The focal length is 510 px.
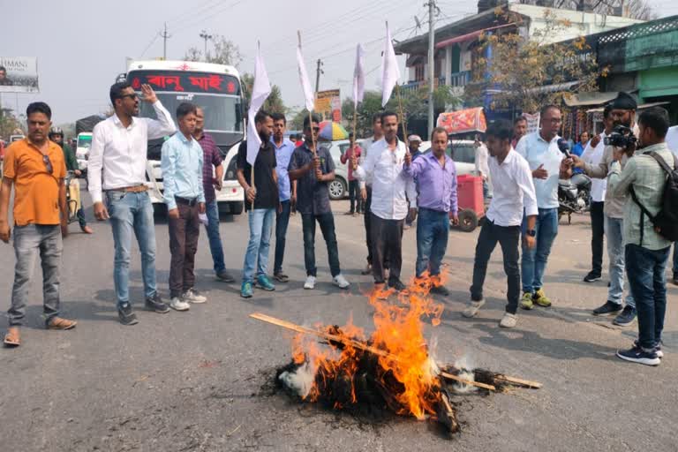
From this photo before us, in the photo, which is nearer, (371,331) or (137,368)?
(137,368)

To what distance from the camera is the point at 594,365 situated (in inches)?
156

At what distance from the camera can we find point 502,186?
4.97m

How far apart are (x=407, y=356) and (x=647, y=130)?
2617 mm

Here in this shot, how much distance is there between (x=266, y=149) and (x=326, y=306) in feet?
6.41

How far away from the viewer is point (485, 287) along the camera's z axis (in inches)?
248

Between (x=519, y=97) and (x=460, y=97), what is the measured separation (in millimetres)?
7249

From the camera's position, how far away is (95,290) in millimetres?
6051

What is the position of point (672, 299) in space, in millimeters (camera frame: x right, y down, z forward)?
(3716, 822, 5699)

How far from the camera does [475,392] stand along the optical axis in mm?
3383

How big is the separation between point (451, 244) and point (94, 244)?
20.8 feet

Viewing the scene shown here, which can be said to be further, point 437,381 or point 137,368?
point 137,368

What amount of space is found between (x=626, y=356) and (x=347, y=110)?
114ft

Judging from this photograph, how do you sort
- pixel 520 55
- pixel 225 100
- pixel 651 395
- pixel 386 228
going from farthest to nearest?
1. pixel 520 55
2. pixel 225 100
3. pixel 386 228
4. pixel 651 395

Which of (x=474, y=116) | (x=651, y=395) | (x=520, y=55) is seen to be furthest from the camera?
(x=520, y=55)

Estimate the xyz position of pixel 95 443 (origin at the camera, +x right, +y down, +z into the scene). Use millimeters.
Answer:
(-1333, 1192, 2801)

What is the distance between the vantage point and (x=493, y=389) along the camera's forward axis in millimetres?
3342

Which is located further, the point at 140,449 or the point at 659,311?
the point at 659,311

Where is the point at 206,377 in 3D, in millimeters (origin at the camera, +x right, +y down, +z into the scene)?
(-944, 1076, 3633)

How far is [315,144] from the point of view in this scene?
19.2 ft

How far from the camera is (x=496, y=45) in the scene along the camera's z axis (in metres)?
18.2

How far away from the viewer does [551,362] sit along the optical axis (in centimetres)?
402

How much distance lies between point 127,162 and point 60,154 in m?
0.57
